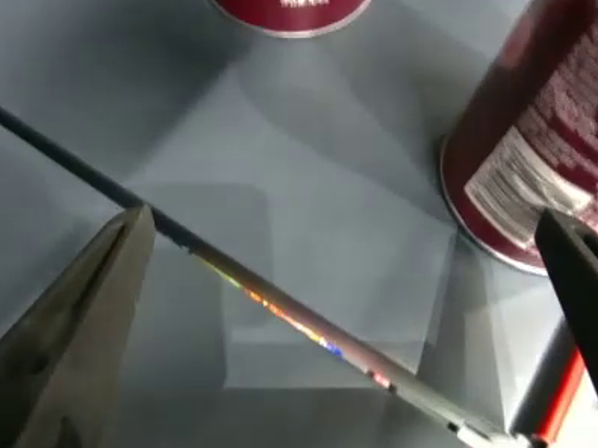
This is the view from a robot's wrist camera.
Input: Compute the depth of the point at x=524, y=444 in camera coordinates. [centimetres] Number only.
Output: 13.4
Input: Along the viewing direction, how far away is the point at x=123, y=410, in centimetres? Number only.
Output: 13.6
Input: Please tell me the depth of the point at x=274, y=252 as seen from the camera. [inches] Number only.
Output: 6.1
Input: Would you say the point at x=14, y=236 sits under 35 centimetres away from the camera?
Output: yes
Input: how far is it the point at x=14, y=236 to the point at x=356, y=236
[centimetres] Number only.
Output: 10.6
